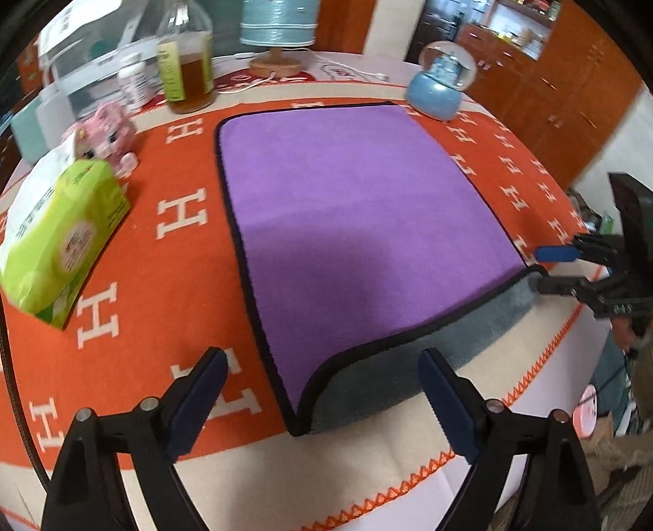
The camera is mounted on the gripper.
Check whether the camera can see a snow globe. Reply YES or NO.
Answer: YES
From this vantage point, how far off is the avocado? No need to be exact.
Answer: not visible
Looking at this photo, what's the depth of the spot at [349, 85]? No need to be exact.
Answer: around 0.40 m
